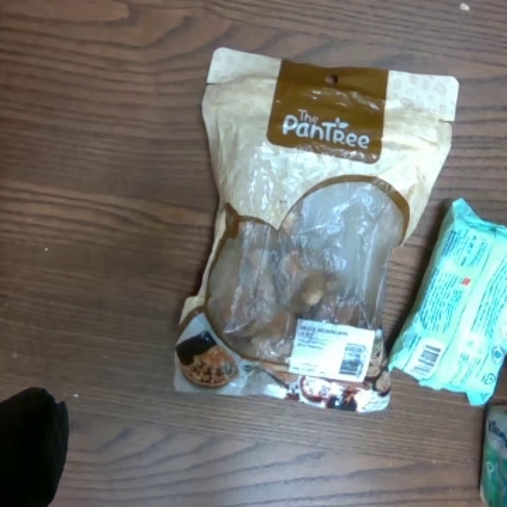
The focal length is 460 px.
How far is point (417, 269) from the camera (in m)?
0.318
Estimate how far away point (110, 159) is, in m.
0.301
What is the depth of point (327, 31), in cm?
29.5
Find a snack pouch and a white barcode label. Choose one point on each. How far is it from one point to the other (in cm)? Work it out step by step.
Snack pouch: pixel (330, 135), depth ~ 27.5 cm
White barcode label: pixel (333, 347), depth ~ 28.5 cm
Difference in the image plane ~ 12.9 cm
Depth difference = 28.5 - 27.5 = 1.0 cm
Straight-line distance = sqrt(difference in the image plane**2 + depth difference**2) = sqrt(12.9**2 + 1.0**2) = 12.9 cm
